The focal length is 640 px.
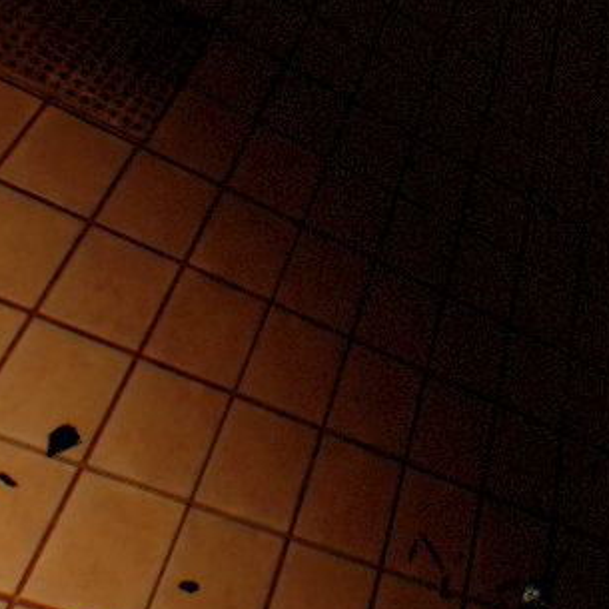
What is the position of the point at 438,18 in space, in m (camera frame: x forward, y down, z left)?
(2.68, -1.30, -0.61)

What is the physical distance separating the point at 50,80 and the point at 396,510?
1673mm

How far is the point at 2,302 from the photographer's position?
71.6 inches

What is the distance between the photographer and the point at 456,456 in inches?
84.2

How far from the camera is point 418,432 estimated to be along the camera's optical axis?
211 cm

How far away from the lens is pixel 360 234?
2.24 m

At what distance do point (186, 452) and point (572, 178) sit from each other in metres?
1.95

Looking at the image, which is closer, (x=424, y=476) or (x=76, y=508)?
(x=76, y=508)

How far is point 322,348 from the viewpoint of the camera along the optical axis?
81.9 inches

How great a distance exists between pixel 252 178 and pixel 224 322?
497mm

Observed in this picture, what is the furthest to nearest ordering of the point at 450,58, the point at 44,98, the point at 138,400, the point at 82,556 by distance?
the point at 450,58
the point at 44,98
the point at 138,400
the point at 82,556

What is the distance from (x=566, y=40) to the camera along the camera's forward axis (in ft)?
9.74

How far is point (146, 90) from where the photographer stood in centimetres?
211

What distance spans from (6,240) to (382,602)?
1.43 m

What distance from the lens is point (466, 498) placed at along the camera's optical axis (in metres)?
2.11

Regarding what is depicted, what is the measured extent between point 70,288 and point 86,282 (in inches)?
1.7

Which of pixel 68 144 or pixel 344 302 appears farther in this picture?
pixel 344 302

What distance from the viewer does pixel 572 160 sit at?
2.72 m

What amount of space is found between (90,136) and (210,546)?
3.97 feet

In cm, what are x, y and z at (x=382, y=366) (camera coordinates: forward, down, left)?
(213, 18, -27)

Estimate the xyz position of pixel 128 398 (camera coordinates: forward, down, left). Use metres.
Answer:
(1.86, 0.23, 0.45)

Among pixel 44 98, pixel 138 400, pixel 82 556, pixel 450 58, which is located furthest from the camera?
pixel 450 58

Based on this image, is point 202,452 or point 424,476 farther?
point 424,476
